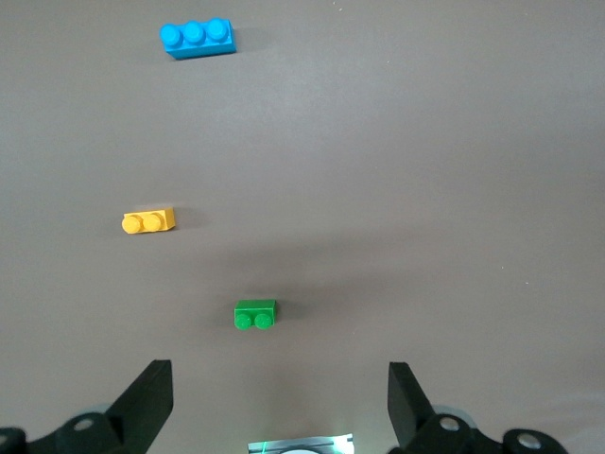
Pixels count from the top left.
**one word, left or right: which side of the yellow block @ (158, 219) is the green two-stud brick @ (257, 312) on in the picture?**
right

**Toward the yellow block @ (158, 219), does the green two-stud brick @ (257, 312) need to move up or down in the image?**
up

